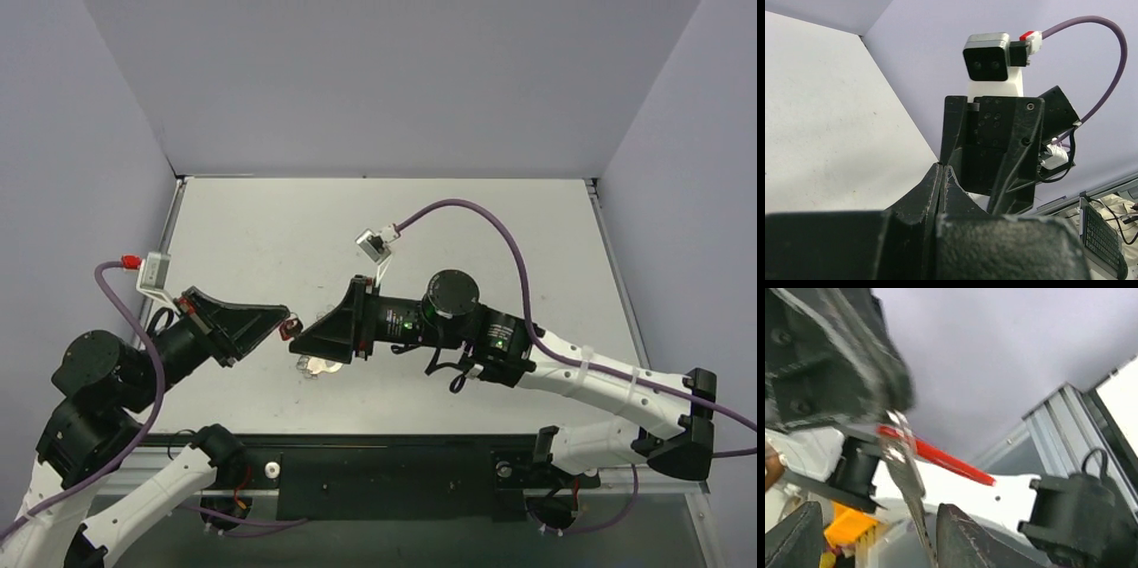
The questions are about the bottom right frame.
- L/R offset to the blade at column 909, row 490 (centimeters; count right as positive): 1.0
